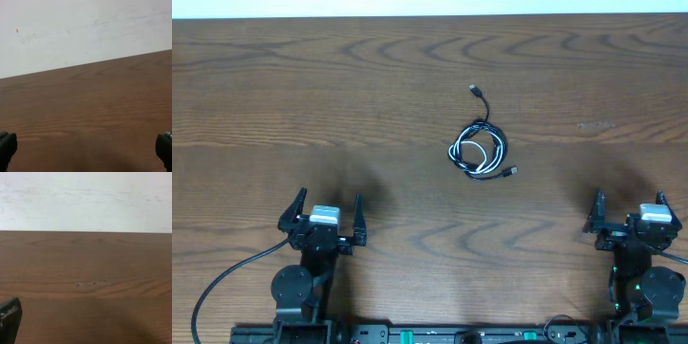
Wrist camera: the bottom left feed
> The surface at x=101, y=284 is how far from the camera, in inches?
14.2 inches
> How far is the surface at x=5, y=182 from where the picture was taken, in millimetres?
519 millimetres
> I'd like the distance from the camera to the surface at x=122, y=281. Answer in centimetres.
37.0 centimetres
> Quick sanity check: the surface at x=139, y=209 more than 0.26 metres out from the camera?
Yep
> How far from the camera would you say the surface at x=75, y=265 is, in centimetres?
42.2 centimetres
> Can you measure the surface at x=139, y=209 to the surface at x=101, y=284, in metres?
0.374 metres
